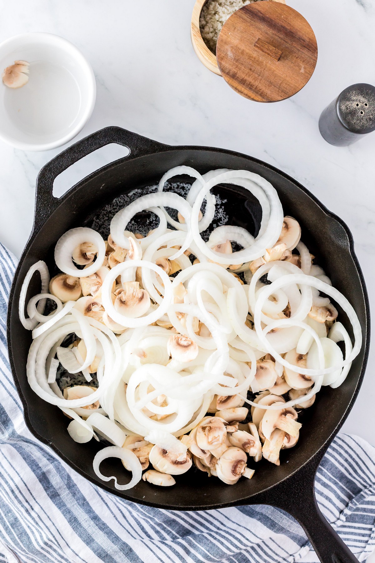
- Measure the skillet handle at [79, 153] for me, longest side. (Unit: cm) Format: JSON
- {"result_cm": 9.9}
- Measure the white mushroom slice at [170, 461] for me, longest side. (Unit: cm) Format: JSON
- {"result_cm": 3.7}
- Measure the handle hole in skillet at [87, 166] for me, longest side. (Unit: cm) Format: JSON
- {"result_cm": 8.2}
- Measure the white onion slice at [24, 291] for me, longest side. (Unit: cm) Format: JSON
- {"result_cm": 6.1}
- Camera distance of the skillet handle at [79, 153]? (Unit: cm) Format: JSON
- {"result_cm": 50.7}
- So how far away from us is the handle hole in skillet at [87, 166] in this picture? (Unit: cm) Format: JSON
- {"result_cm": 58.2}
